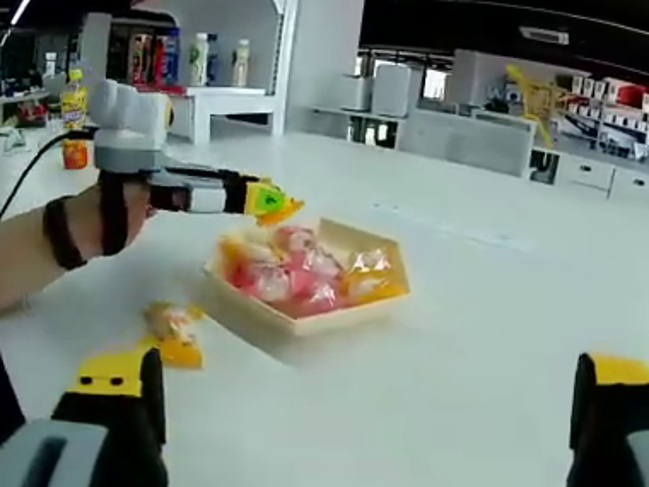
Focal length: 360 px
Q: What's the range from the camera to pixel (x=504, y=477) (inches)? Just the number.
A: 6.8
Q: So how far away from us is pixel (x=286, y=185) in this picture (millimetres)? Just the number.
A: 707
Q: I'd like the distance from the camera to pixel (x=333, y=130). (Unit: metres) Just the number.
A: 3.388
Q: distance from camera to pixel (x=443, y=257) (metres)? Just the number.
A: 0.467
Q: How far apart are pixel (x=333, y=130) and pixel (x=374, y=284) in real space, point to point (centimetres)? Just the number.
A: 326.1
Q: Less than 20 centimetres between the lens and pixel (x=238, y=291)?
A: No.
